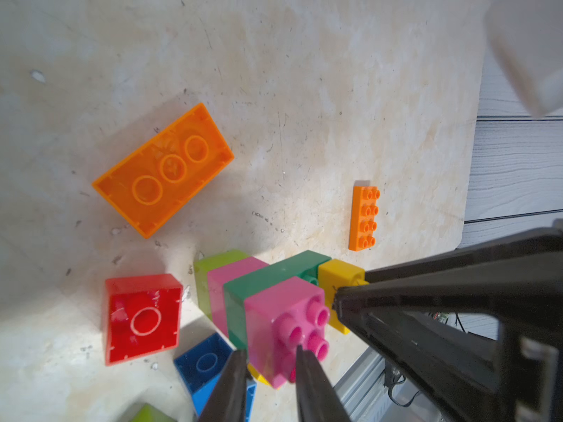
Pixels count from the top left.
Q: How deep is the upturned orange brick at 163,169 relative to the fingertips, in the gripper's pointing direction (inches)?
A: 2.0 inches
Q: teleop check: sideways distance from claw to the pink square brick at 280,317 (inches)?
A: right by 0.2 inches
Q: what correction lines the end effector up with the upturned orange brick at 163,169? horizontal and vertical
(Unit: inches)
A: left by 1.9 inches, then up by 2.3 inches
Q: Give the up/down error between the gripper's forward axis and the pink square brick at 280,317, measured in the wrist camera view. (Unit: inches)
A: up by 0.8 inches
